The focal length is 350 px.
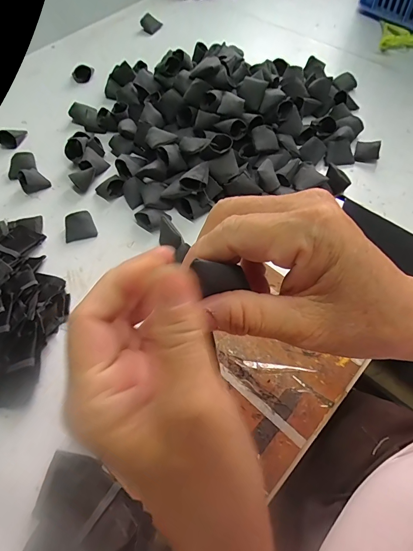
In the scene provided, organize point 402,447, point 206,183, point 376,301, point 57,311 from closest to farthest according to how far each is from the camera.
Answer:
point 376,301, point 402,447, point 57,311, point 206,183

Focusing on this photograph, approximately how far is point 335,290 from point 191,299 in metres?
0.058

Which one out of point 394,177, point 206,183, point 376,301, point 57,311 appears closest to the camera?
point 376,301

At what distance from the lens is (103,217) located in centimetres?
49.0

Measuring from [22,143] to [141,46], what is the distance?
14.23 inches

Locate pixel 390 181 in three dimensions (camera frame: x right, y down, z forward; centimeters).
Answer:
(26.9, -13.7, 50.4)

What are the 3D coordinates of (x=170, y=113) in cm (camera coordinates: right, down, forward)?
(-5.7, -25.3, 54.2)

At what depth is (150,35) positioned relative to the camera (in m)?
0.760

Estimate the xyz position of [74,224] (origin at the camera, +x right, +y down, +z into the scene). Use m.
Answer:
(-0.178, -0.069, 0.468)

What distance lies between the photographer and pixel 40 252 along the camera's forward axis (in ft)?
1.516

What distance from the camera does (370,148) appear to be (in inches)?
20.47

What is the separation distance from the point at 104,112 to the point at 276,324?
1.802 ft

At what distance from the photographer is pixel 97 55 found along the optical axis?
2.394 ft

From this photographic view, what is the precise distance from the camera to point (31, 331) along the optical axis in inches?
14.60

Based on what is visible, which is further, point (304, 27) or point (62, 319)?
point (304, 27)

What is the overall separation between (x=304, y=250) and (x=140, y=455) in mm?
94

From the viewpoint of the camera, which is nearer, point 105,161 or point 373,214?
point 373,214

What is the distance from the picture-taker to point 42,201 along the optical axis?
1.694 feet

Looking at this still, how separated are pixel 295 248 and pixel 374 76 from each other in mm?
657

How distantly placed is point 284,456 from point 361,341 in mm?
220

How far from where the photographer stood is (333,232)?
13.0 cm

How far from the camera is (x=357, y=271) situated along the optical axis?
134 mm

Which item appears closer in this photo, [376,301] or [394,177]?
[376,301]
